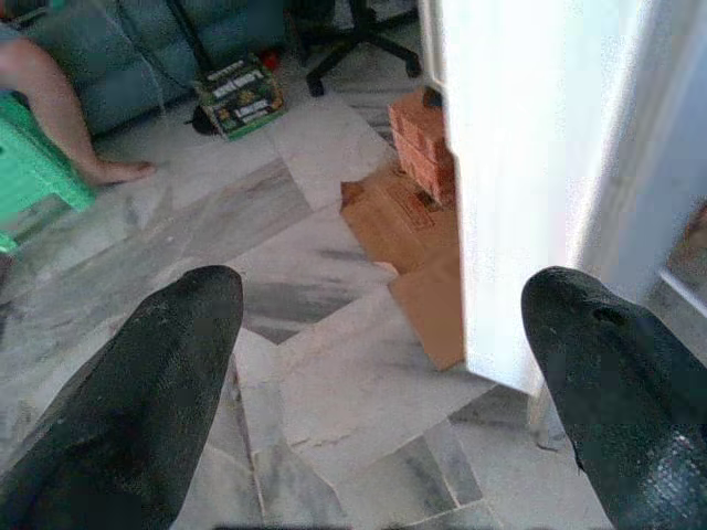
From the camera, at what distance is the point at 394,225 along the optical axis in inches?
41.63

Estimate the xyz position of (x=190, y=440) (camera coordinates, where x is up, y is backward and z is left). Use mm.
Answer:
(-28, -72, 27)

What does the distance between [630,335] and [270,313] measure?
97.3 cm

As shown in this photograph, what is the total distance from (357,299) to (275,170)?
21.50 inches

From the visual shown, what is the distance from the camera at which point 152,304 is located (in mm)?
76

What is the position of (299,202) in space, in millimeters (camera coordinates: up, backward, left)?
(170, -1199, 153)

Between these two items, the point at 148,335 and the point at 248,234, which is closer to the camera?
the point at 148,335

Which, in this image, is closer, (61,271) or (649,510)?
(649,510)

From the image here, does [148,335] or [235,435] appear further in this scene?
[235,435]

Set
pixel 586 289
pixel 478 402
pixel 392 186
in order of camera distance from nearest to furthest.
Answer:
pixel 586 289, pixel 478 402, pixel 392 186

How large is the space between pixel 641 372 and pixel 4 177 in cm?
166.1

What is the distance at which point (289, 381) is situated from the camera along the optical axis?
897 mm

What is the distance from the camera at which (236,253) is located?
1.145 metres

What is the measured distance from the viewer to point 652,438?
61 millimetres

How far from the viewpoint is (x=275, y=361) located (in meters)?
0.932

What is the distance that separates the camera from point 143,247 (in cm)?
125.1

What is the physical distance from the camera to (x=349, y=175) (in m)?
1.216

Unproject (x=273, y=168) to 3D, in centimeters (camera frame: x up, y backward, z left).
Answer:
(28.9, -131.8, 24.7)

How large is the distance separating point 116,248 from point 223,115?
1.699 ft

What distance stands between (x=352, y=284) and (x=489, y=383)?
1.184 ft

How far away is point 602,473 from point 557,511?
0.729 m

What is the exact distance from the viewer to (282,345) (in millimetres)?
951

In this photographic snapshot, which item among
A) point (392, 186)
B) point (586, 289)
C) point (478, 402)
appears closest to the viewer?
point (586, 289)
